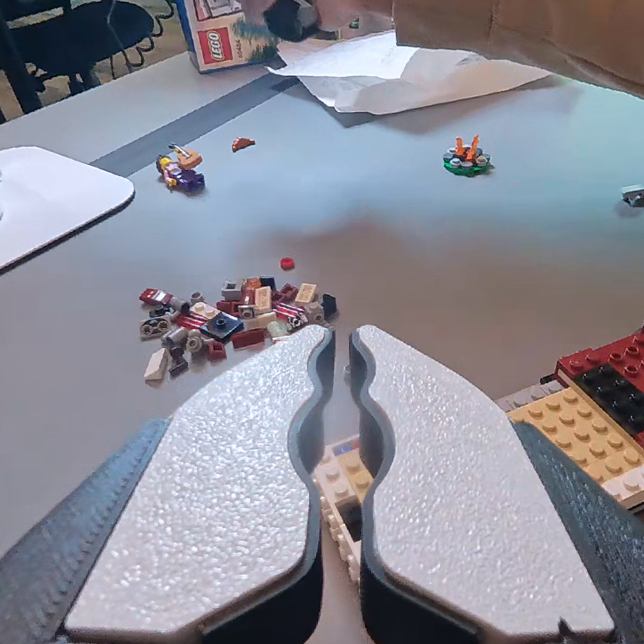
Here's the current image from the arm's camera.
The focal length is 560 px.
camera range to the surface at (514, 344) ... 26.3cm
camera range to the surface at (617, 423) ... 19.5cm
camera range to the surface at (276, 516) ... 7.6cm
